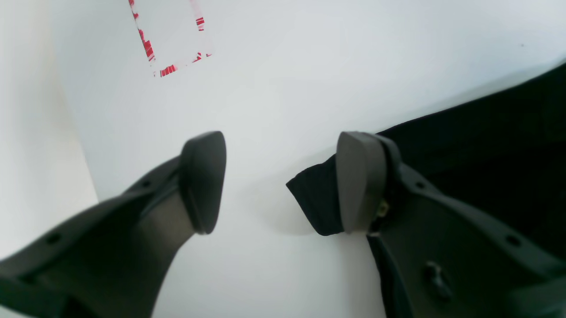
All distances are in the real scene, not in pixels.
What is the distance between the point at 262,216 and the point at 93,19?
13.81 inches

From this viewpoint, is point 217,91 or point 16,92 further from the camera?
point 16,92

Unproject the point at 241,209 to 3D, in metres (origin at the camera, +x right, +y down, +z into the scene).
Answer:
(-0.054, 0.055, 0.278)

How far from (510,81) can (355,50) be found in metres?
0.136

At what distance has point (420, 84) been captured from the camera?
222 millimetres

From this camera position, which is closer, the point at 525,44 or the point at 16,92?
the point at 525,44

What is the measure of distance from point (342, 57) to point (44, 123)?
469 mm

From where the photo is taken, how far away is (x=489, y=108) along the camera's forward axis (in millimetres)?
207

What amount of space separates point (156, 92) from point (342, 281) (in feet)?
1.020

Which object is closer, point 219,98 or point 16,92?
point 219,98

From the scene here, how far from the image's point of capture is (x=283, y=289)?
27.0cm

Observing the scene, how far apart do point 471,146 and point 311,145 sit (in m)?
0.145

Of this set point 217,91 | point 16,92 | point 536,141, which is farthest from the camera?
point 16,92

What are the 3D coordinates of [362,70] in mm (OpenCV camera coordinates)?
(73, -89, 235)

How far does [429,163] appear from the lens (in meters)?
0.223

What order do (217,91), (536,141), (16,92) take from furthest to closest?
(16,92), (217,91), (536,141)

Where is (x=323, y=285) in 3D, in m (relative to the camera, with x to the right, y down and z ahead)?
(0.038, 0.134, 0.257)

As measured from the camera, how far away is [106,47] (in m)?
0.316

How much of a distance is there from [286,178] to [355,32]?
0.532 ft

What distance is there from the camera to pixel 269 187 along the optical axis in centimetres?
26.7

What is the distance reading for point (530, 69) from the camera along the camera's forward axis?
19.9 cm

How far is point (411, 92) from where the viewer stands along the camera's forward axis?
8.84 inches

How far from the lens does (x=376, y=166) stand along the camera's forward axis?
8.0 centimetres
